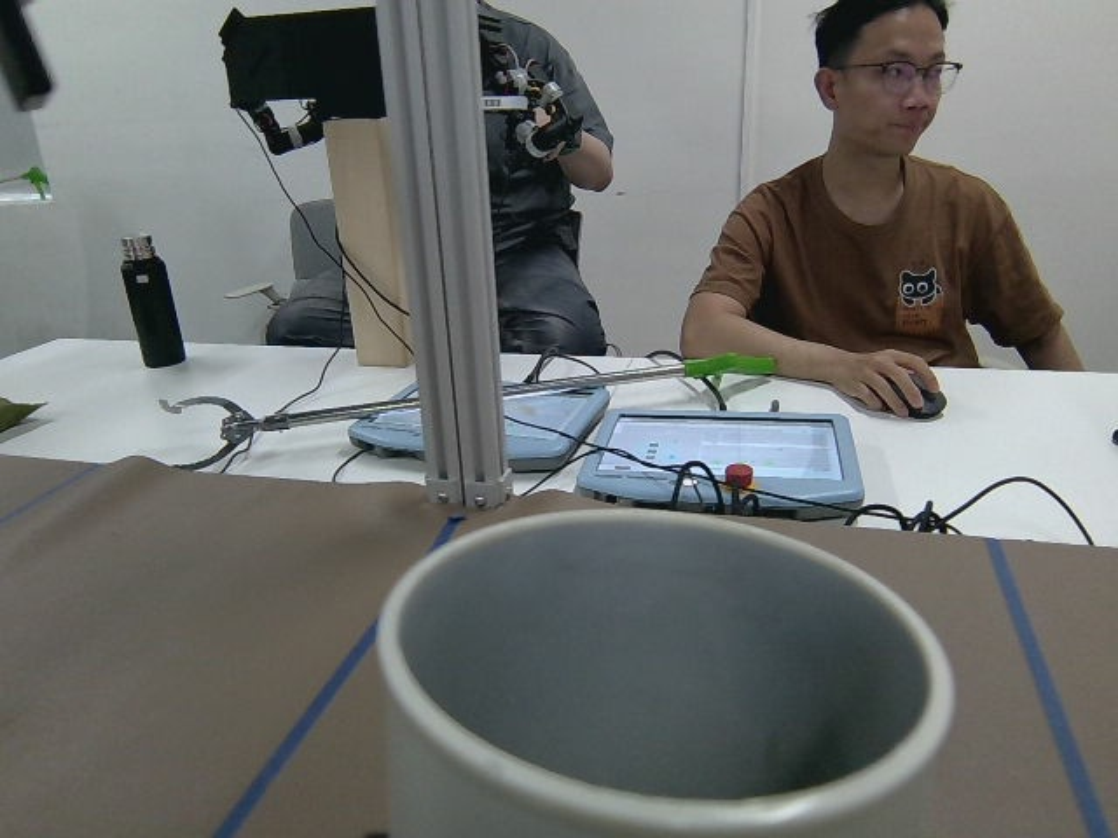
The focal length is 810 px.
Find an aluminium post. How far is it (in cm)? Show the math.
Location: (446, 245)
Edge pixels: (402, 256), (491, 249)
Span in the image = √((491 − 402)² + (256 − 249)²) = 89 px
Actual span ≈ 6.7 cm
Distance = focal length × actual span ÷ span in the image = 810 × 6.7 ÷ 89 = 61.0 cm
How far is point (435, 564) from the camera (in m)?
0.16
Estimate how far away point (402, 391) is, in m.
1.15
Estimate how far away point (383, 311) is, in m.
1.33
